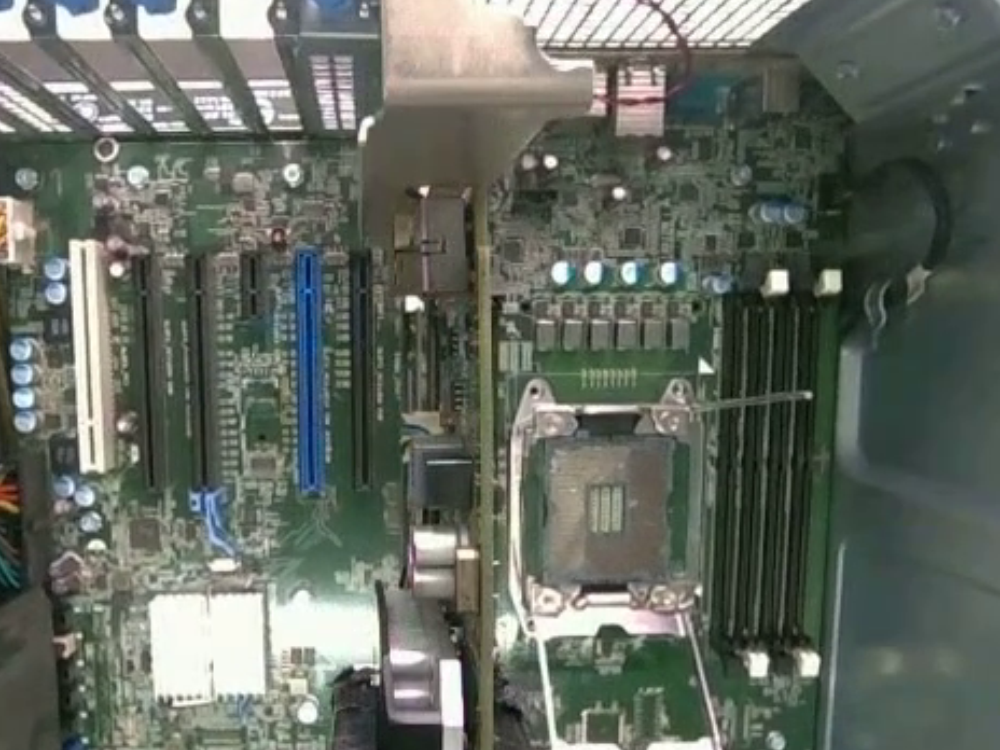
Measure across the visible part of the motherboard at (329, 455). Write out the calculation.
Real size: about 30.7 cm
Edge pixels: (46, 458), (829, 450)
Size in pixels = sqrt((829 - 46)^2 + (458 - 450)^2) = 783 px
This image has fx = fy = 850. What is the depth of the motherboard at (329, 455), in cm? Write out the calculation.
Distance = focal length * real size / size in pixels = 850 * 30.7 / 783 = 33.3 cm
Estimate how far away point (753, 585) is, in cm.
33.9
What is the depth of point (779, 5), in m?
0.242
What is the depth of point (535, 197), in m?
0.313
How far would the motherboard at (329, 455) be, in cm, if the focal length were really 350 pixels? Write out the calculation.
Distance = focal length * real size / size in pixels = 350 * 30.7 / 783 = 13.7 cm
